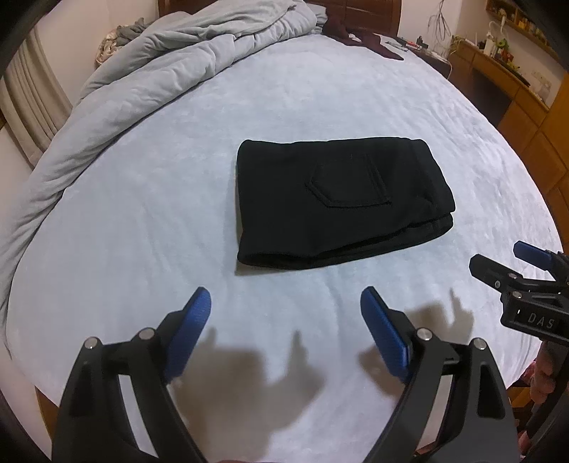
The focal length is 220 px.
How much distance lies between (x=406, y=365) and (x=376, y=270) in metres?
0.21

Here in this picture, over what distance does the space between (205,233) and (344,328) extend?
215 mm

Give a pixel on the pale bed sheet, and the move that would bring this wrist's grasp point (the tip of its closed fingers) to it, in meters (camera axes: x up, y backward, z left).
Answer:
(320, 100), offset (0.383, -0.330, -0.092)

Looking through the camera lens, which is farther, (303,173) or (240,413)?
(303,173)

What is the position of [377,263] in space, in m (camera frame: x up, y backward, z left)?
(-0.031, -0.269, -0.124)

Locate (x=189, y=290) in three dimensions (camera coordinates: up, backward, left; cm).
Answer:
(-6.3, -24.9, 11.8)

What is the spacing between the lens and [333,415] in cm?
18.0

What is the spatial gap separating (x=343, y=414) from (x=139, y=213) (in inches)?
15.97

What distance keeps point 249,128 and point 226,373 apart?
42.6cm

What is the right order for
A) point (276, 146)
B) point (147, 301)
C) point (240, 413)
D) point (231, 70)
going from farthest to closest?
point (231, 70), point (276, 146), point (147, 301), point (240, 413)

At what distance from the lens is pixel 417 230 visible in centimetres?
24.6

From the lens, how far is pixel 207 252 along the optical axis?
10.79 inches

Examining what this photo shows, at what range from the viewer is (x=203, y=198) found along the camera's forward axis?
31.5cm

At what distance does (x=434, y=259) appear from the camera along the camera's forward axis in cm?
26.8

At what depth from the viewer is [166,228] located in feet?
0.95

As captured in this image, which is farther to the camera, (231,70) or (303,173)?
(231,70)

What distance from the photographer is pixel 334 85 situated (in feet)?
1.66

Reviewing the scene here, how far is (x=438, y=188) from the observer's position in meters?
0.23
